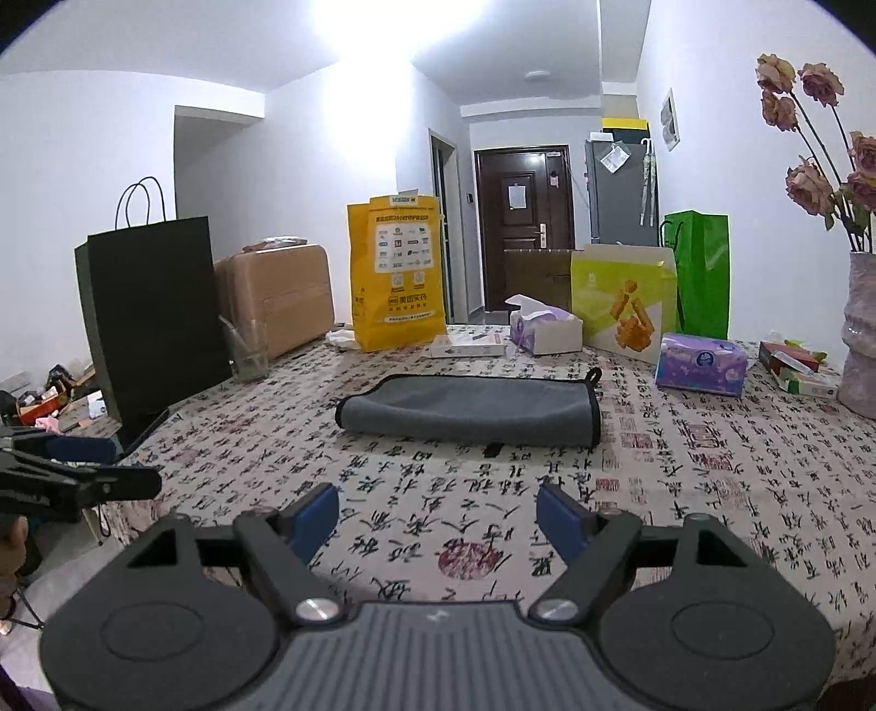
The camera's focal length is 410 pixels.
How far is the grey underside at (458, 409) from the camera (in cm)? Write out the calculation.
Physical span ≈ 27.2 cm
Opposite edges: (344, 404), (592, 415)
Apparent span = √((592 - 344)² + (415 - 404)²) = 248 px
Distance = focal length × physical span / apparent span = 410 × 27.2 / 248 = 45.0 cm
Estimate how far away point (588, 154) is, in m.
2.704
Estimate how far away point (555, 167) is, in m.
4.246
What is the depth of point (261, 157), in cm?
304.1
